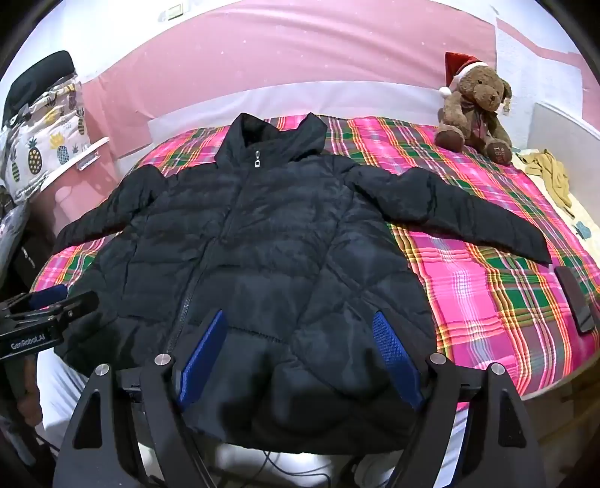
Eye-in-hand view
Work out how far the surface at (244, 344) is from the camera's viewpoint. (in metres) 0.191 metres.
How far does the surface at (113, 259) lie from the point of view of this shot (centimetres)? 28.5 centimetres.
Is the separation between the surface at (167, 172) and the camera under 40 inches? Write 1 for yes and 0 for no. 1
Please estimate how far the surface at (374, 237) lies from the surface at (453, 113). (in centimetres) 69.8 centimetres.
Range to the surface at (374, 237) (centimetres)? 27.9 centimetres.
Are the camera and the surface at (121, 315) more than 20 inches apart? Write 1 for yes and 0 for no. 0
